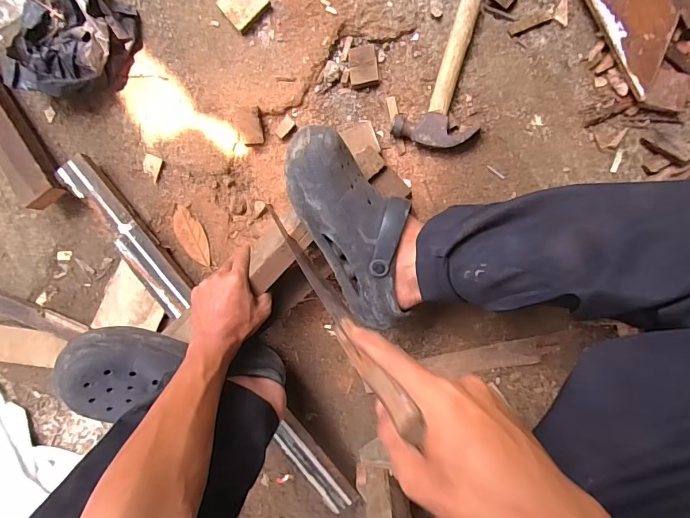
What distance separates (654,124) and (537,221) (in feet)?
1.109

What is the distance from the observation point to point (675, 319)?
0.359 meters

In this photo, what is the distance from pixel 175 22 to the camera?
0.616 m

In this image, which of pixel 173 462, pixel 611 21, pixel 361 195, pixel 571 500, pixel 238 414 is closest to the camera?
pixel 571 500

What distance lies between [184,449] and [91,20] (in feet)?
1.874

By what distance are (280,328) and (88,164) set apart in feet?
1.302

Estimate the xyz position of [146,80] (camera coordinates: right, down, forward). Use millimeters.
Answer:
(-317, -283, 626)

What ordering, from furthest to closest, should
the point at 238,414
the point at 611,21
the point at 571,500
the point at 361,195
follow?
the point at 611,21 → the point at 361,195 → the point at 238,414 → the point at 571,500

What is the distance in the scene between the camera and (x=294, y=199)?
46.9cm

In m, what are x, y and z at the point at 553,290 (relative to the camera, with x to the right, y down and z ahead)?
(0.203, 0.030, 0.428)

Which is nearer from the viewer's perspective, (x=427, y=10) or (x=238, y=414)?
(x=238, y=414)

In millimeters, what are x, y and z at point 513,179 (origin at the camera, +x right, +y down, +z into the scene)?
(251, -121, 644)

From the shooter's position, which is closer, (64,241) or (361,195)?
(361,195)

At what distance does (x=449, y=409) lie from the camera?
0.251 metres

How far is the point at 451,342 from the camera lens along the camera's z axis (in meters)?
0.683

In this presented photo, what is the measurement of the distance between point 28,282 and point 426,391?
72.7cm

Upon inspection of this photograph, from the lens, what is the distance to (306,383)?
0.721 m

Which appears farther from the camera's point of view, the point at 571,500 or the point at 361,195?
the point at 361,195

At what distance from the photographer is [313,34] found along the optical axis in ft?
2.018

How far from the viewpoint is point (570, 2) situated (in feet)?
1.970

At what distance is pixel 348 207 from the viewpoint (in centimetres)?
46.9

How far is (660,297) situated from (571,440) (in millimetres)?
138

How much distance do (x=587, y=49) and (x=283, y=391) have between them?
2.096 feet
